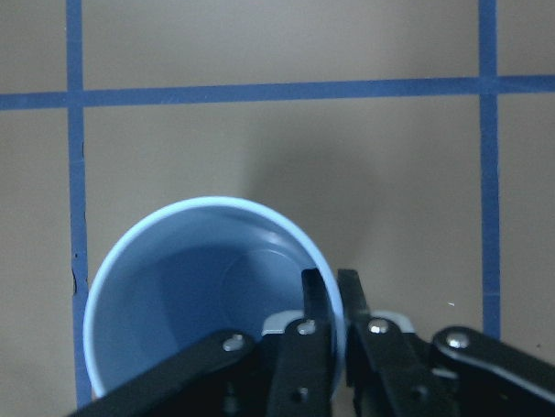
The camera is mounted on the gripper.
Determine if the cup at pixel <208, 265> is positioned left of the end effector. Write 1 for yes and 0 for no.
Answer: 1
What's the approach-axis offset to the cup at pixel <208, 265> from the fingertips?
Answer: 0.047m
